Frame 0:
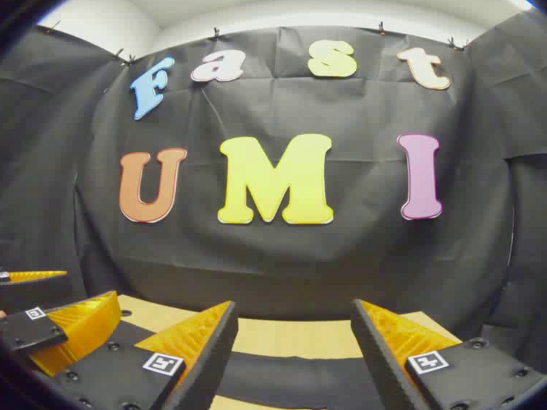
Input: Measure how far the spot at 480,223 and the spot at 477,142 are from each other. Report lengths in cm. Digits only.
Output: 36.6
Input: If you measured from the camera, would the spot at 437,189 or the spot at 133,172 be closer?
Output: spot at 437,189
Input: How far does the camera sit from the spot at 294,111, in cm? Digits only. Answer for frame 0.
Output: 72.7
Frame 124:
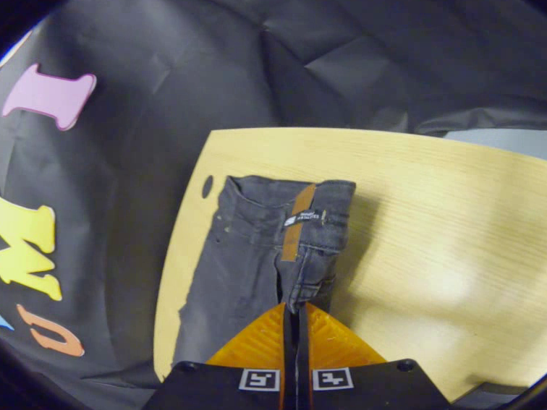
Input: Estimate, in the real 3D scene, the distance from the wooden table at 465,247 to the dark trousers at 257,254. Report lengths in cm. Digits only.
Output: 22.5
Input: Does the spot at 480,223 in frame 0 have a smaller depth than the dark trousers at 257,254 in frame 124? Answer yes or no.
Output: no
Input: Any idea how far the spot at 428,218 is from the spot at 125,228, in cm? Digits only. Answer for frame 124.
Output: 67.5
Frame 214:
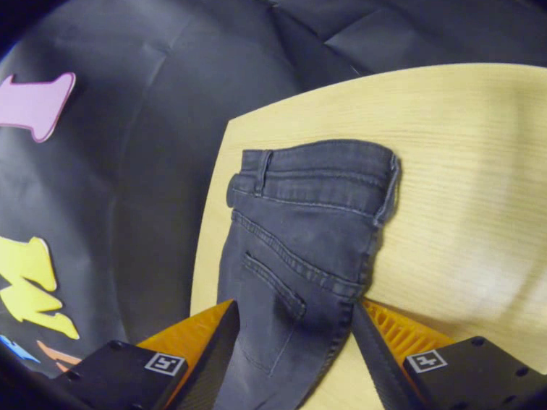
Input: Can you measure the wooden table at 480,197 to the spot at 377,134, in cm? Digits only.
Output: 9.0
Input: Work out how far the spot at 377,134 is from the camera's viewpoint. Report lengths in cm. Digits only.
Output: 14.8
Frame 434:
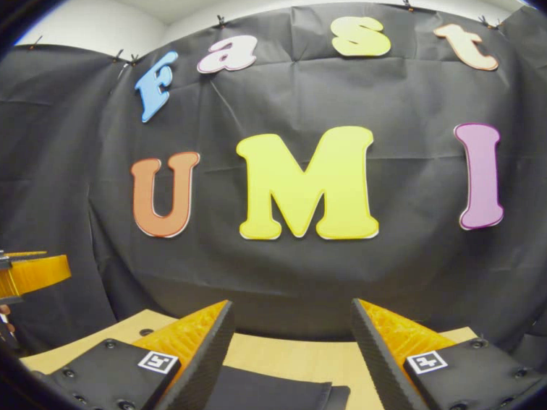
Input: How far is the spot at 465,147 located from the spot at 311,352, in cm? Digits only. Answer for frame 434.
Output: 78.8
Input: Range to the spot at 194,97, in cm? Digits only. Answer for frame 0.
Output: 77.8
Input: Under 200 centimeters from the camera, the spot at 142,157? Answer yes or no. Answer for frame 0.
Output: yes
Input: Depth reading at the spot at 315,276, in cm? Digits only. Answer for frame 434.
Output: 58.1
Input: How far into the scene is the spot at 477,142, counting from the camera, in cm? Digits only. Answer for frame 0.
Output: 61.5
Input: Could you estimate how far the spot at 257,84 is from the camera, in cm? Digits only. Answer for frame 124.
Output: 61.8
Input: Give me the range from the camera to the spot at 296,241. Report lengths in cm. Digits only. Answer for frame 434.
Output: 60.2
